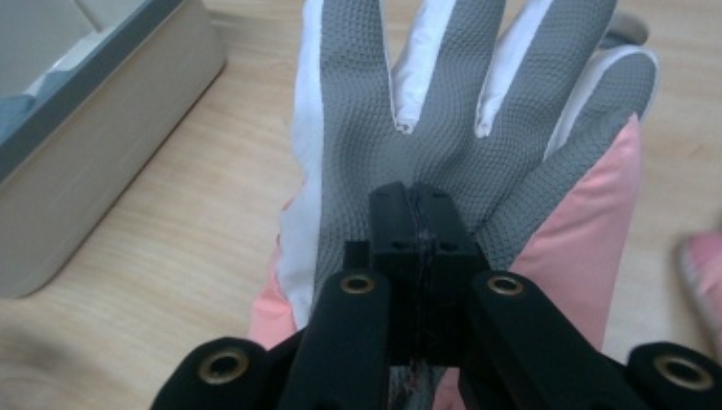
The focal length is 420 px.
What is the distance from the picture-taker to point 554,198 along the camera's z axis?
0.119 m

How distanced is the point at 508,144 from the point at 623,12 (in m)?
0.287

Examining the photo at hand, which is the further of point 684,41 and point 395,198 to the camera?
point 684,41

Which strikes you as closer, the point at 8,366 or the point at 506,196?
the point at 506,196

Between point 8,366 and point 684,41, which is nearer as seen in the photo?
point 8,366

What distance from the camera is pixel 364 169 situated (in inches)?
4.81

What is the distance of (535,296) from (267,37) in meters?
0.368

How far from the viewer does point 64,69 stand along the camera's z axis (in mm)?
387

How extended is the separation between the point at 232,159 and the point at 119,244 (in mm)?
94

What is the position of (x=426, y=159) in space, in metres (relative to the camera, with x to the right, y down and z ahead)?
(0.020, -0.014, 0.127)

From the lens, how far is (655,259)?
8.79 inches

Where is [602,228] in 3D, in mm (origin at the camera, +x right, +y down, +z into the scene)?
(70, 7, 120)

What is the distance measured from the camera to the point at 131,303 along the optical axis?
10.09 inches

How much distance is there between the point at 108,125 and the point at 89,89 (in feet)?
0.094

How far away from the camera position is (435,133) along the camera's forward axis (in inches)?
5.02

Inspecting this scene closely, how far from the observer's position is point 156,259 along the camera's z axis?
0.887 ft

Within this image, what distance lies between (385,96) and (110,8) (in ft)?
1.290

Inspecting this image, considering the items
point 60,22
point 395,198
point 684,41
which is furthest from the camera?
point 60,22

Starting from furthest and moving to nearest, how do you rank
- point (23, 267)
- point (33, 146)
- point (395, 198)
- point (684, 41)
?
point (684, 41) → point (23, 267) → point (33, 146) → point (395, 198)

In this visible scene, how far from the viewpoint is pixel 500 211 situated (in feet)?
0.421

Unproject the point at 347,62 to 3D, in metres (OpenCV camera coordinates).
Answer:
(-0.004, -0.041, 0.118)

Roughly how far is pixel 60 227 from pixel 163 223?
0.196 ft

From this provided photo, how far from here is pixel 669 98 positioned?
276mm
